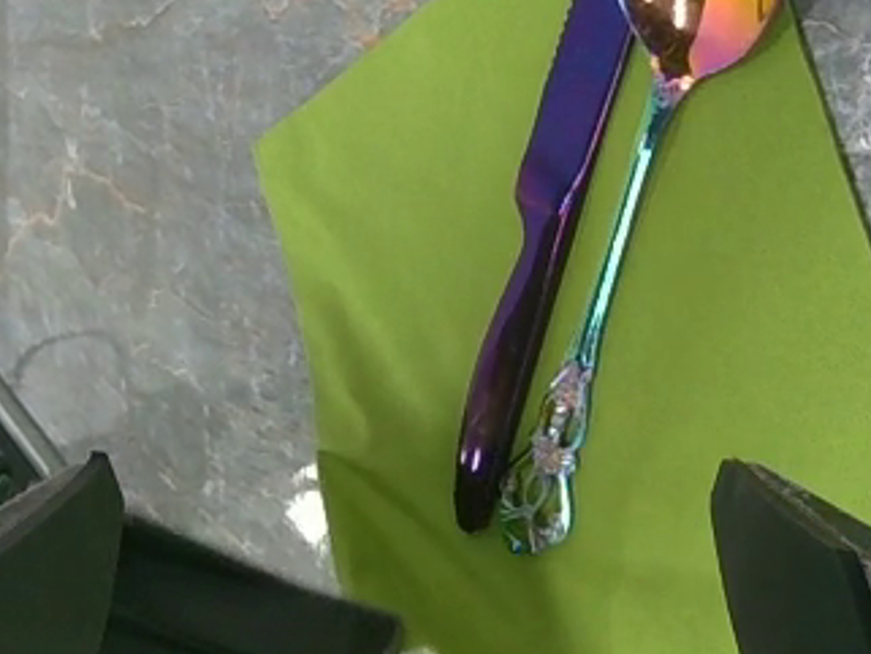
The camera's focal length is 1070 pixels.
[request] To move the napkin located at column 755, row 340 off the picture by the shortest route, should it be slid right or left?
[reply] right
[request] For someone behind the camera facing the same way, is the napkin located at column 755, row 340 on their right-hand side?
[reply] yes
